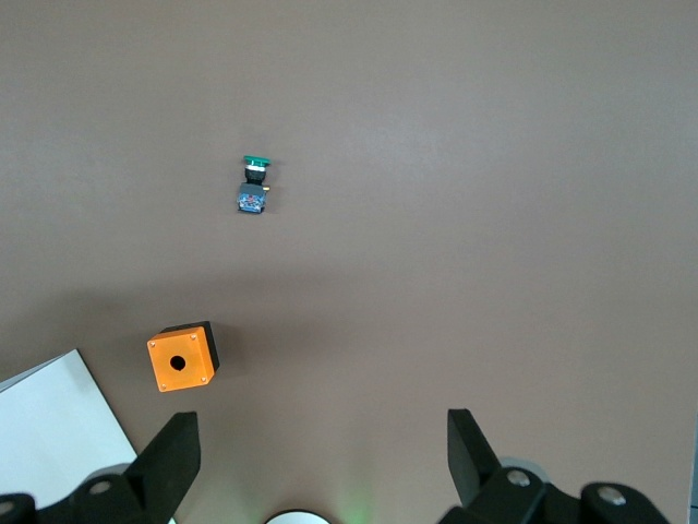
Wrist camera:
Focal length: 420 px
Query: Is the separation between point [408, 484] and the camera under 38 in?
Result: Yes
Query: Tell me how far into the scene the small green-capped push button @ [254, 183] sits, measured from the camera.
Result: 60.6 cm
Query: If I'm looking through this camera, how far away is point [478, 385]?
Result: 68.3 cm
